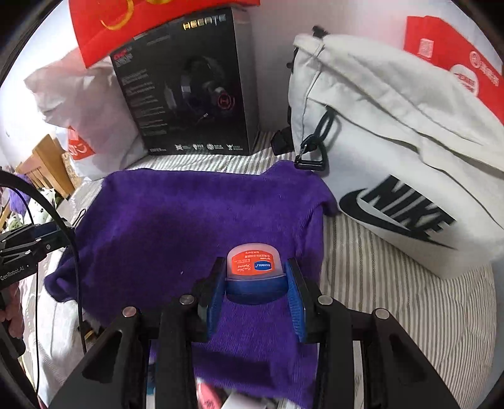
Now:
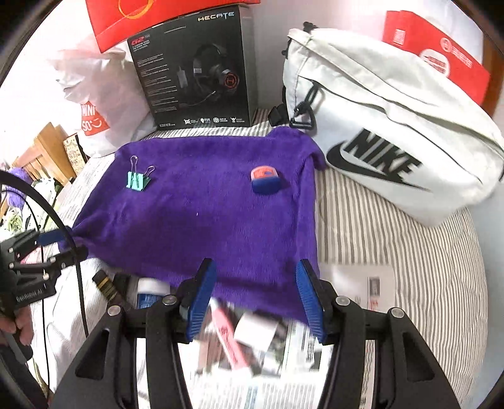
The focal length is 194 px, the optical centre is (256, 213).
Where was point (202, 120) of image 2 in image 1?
[194, 146]
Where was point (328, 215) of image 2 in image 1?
[336, 277]
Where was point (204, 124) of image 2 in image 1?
[197, 151]
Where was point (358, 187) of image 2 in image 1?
[374, 239]
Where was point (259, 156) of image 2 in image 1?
[257, 199]
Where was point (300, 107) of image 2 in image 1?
[308, 142]
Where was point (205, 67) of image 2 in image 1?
[195, 84]
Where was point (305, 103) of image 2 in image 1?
[315, 137]
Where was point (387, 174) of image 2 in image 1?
[412, 230]
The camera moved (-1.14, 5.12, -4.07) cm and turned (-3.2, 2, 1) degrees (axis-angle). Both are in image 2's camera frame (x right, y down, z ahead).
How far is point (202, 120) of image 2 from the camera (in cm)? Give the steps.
Same point in image 1: (194, 146)
Lens distortion: too large to triangulate
Depth by eye: about 33.2 cm
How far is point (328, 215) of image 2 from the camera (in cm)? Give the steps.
Same point in image 1: (336, 277)
Lens distortion: too large to triangulate
Depth by eye: about 22.3 cm
